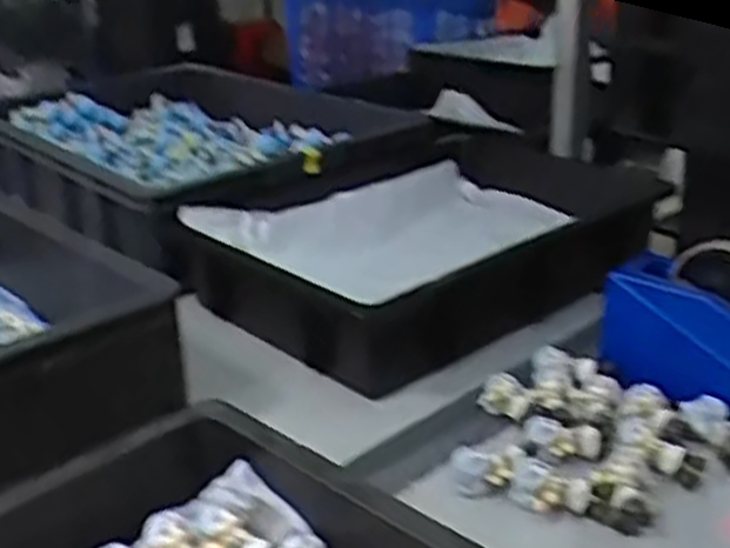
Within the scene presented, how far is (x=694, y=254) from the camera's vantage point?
634 millimetres

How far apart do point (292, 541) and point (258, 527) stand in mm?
28

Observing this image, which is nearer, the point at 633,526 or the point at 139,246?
the point at 633,526

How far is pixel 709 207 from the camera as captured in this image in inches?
30.41

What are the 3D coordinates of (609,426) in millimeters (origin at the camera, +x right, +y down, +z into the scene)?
(174, 109, 646)

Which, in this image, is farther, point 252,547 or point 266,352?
point 266,352

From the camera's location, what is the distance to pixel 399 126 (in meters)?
1.068

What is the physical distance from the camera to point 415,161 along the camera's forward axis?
1065mm

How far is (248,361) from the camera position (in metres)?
0.811

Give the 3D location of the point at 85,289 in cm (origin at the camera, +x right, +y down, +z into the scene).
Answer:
(-22.9, 1.3, 73.5)

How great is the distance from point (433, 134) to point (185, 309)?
0.350 meters

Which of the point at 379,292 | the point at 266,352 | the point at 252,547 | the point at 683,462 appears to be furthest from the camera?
the point at 379,292

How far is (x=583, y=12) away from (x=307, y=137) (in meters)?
0.359

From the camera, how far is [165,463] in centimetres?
57.4

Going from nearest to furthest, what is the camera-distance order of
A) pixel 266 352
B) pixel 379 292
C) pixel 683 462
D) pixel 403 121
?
pixel 683 462
pixel 266 352
pixel 379 292
pixel 403 121

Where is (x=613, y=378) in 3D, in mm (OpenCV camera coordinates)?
(185, 78, 676)

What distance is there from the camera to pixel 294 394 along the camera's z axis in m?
0.766

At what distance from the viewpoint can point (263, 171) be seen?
0.948 meters

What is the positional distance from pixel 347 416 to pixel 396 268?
23.9 centimetres

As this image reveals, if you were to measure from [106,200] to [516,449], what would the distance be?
550mm

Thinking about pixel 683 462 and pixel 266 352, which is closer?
pixel 683 462

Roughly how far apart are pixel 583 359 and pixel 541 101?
40.4 centimetres

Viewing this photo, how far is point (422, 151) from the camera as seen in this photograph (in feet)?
3.465
